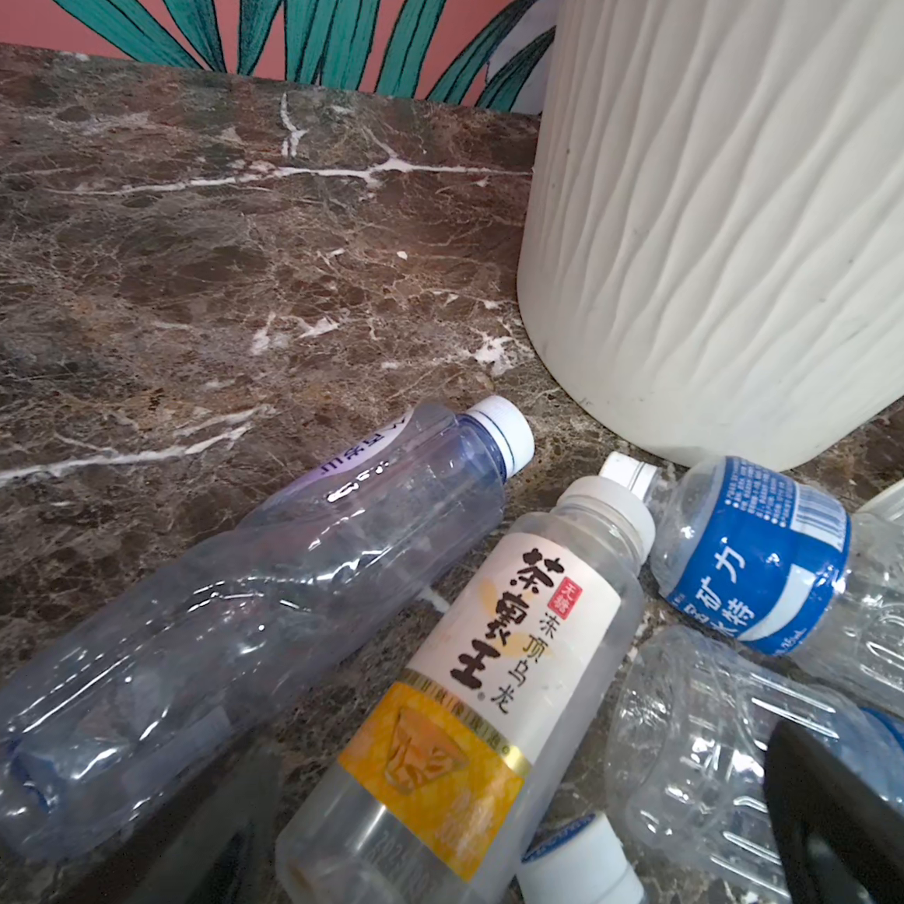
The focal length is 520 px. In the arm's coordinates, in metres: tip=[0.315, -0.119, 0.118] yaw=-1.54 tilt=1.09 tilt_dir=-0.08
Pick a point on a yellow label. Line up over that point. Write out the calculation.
Yellow label: at (416, 756)
Where the gripper would land: (473, 781)
Offset right in the picture ~ -0.015 m
Offset up in the picture ~ 0.005 m
Picture right, in the arm's axes = (cos(yaw), sin(yaw)) = (cos(-1.54), sin(-1.54)) = (0.031, -1.000)
Picture up, in the arm's axes = (-sin(yaw), cos(yaw)) = (1.000, 0.031)
Move = offset right * picture right + offset up * picture up = -0.015 * (0.031, -1.000) + 0.005 * (1.000, 0.031) = (0.005, 0.015) m
New position = tip + move = (0.315, -0.119) + (0.005, 0.015) = (0.320, -0.104) m
Length of the move = sqrt(0.005**2 + 0.015**2) = 0.016 m
Lined up before the move (within 0.02 m)? 0.016 < 0.02, so yes
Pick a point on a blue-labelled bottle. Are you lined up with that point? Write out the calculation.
Blue-labelled bottle: at (198, 656)
Where the gripper would land: (473, 781)
Offset right in the picture ~ -0.075 m
Offset up in the picture ~ 0.028 m
Picture right, in the arm's axes = (cos(yaw), sin(yaw)) = (cos(-1.54), sin(-1.54)) = (0.031, -1.000)
Picture up, in the arm's axes = (-sin(yaw), cos(yaw)) = (1.000, 0.031)
Move = offset right * picture right + offset up * picture up = -0.075 * (0.031, -1.000) + 0.028 * (1.000, 0.031) = (0.026, 0.076) m
New position = tip + move = (0.315, -0.119) + (0.026, 0.076) = (0.341, -0.043) m
Length of the move = sqrt(0.026**2 + 0.076**2) = 0.080 m
Lined up (within 0.02 m)? 0.080 >= 0.02, so no
